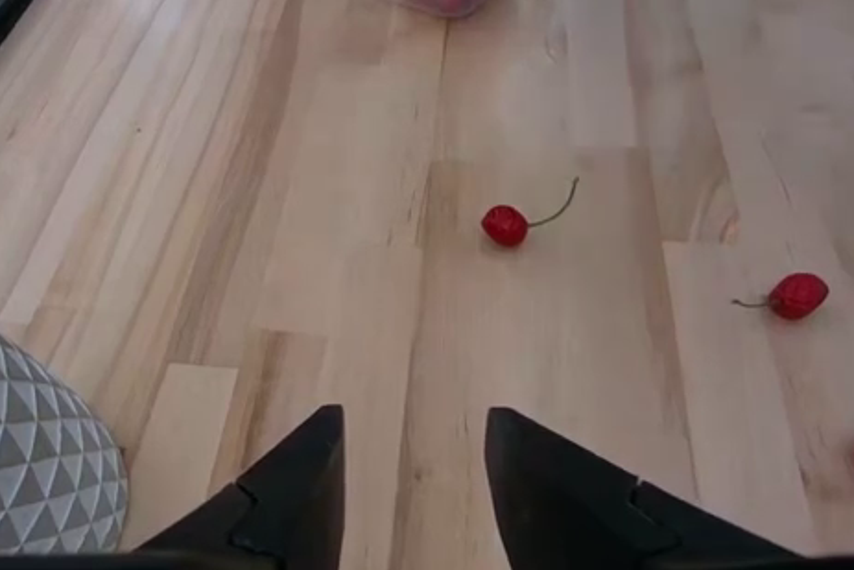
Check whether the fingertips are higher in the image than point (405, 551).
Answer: yes
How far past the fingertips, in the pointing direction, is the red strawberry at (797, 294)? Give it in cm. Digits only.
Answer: 19.8
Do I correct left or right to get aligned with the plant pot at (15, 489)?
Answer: left
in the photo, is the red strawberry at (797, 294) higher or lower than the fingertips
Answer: higher
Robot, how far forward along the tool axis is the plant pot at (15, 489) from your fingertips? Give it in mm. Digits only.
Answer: 83
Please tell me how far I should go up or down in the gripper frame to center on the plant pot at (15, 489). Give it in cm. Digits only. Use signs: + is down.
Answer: 6.8
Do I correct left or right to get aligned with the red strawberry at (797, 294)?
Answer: right
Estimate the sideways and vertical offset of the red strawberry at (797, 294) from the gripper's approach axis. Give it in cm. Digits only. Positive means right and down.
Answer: (21.4, 2.8)
